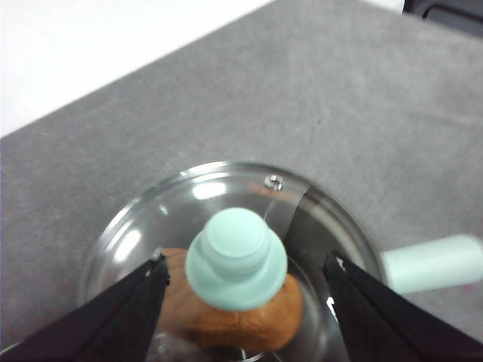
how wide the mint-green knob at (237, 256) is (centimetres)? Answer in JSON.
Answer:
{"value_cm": 4.5}
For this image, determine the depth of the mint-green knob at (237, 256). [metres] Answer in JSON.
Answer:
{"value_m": 0.147}
